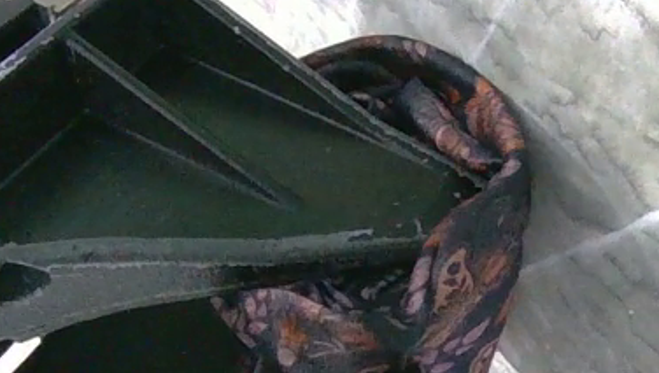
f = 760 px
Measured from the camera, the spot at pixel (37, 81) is 13.1 cm away.
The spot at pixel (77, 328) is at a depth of 16.4 cm.
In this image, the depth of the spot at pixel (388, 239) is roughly 12.2 cm.
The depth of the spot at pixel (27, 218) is 12.8 cm.
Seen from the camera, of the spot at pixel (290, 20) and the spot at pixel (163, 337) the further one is the spot at pixel (290, 20).
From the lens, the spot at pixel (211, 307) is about 16.6 cm away.
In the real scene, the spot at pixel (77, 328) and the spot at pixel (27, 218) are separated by 4.3 cm, point to point.
